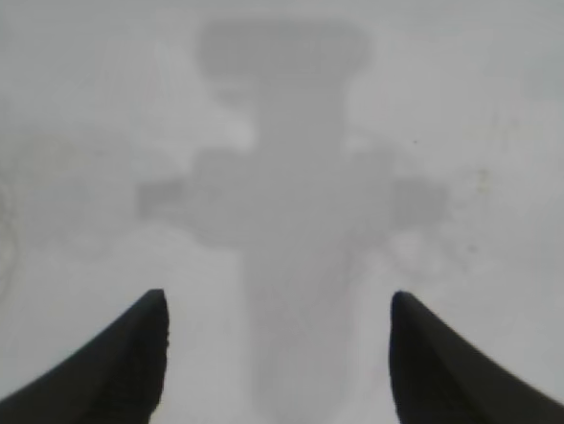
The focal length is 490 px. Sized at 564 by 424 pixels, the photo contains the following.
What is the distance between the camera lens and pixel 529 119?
28.1cm

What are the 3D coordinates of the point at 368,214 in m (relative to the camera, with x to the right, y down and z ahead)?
(0.051, 0.001, 0.292)

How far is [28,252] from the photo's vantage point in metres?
0.267

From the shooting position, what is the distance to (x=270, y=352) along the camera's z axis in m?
0.306

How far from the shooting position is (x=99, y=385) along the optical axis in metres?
0.080

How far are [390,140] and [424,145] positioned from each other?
0.066 ft

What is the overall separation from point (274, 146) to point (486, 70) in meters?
0.129

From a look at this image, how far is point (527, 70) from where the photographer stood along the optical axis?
0.275 m

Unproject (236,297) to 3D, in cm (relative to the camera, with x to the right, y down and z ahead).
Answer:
(-2.5, 4.8, 27.6)

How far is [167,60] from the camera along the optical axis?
0.789ft

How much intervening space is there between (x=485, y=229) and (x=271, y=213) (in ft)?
0.434

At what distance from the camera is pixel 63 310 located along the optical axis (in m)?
0.279

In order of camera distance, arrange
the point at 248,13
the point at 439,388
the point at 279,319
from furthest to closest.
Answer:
the point at 279,319
the point at 248,13
the point at 439,388

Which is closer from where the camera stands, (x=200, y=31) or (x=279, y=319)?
(x=200, y=31)

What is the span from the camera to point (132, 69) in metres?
0.241

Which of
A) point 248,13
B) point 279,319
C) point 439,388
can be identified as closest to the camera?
point 439,388

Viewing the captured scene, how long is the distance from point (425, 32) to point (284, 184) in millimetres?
115

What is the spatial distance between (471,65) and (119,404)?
0.257 metres

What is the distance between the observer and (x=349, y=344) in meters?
0.310

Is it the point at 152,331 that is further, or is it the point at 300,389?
the point at 300,389

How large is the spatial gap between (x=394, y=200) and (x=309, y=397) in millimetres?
136

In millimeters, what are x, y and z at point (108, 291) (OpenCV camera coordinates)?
(-96, 44, 275)

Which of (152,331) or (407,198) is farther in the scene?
(407,198)
